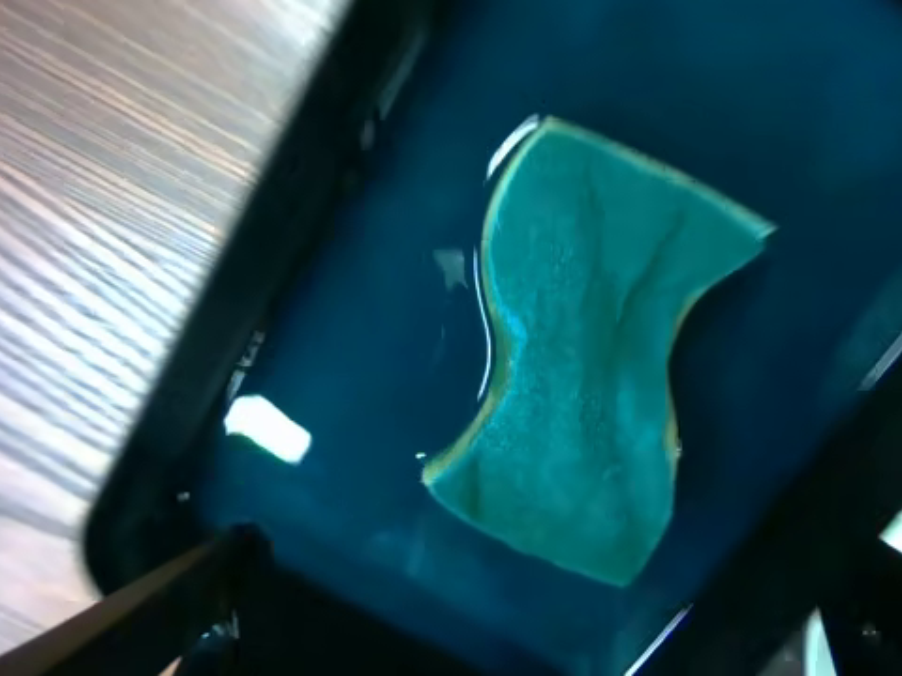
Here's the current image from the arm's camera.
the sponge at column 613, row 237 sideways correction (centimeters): right 2
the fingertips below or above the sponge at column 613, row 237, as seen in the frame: below
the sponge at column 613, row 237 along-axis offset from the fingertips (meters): 0.08
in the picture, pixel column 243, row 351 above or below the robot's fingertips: above
